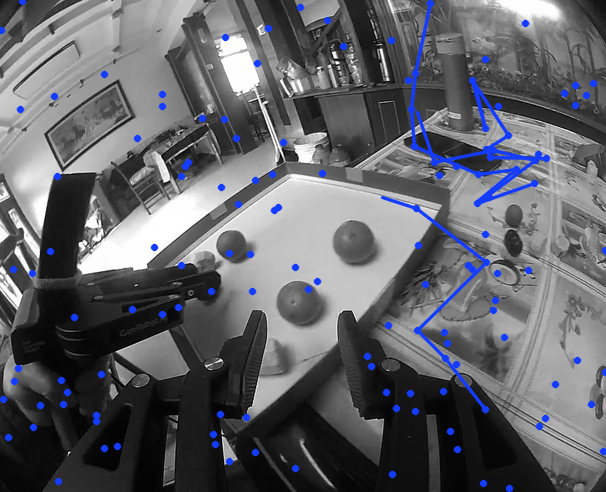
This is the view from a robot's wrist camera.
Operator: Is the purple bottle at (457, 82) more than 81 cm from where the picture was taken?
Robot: No.
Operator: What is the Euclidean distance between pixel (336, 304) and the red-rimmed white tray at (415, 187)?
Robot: approx 14.8 cm
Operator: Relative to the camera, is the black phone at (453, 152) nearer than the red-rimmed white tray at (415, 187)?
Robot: No.
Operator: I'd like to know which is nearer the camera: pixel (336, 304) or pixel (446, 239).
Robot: It looks like pixel (336, 304) is nearer.
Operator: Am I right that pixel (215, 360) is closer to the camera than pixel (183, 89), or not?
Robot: Yes.
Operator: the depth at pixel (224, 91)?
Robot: It's roughly 297.8 cm from the lens.
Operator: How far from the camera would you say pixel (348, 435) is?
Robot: Looks like 11.8 cm.
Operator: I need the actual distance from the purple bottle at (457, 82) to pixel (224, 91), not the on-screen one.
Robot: Estimated: 356.1 cm.
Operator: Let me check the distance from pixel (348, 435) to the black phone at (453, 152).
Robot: Approximately 39.0 cm.
